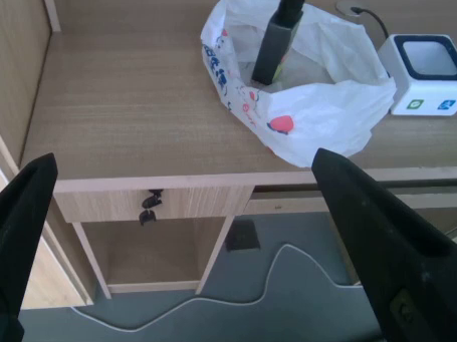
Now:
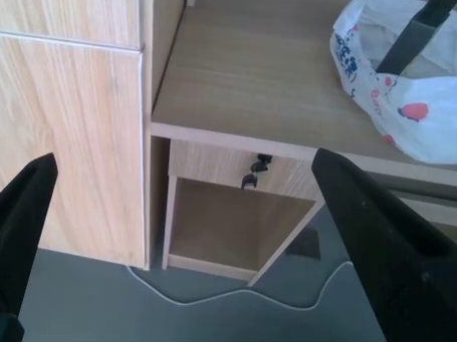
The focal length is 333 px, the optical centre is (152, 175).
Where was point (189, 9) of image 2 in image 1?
[56, 35]
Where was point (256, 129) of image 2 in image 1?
[136, 166]
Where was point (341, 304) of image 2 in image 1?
[287, 288]
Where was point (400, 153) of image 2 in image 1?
[284, 162]
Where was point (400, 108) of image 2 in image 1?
[268, 123]
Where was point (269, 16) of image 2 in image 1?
[143, 30]
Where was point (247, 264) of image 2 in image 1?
[190, 274]
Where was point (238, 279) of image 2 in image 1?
[185, 289]
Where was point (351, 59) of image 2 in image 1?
[220, 72]
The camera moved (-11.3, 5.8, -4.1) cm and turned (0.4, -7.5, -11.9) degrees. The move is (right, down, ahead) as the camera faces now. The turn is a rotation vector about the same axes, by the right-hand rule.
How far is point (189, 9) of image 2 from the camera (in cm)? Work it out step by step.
In image 1: (56, 35)
Lens distortion: small
Corrected for the turn = (56, 35) rotated by (-0.4, 7.5, 11.9) degrees = (131, 29)
Disparity in x = 131 − 189 = -58 px
Pixels from centre = 131 − 152 = -21 px
Depth = (focal length × move right − pixels from centre × move ahead) / disparity = (333 × (-11.3) − (-21) × (-4.1)) / (-58) = (-3762.9 − 86.1) / (-58) = -3849 / (-58) = 66.4 cm
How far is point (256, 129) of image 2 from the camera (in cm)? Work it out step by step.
In image 1: (136, 166)
Lens distortion: small
Corrected for the turn = (136, 166) rotated by (-0.4, 7.5, 11.9) degrees = (181, 170)
Disparity in x = 181 − 256 = -75 px
Pixels from centre = 181 − 152 = 29 px
Depth = (focal length × move right − pixels from centre × move ahead) / disparity = (333 × (-11.3) − 29 × (-4.1)) / (-75) = (-3762.9 − (-118.9)) / (-75) = -3644 / (-75) = 48.6 cm
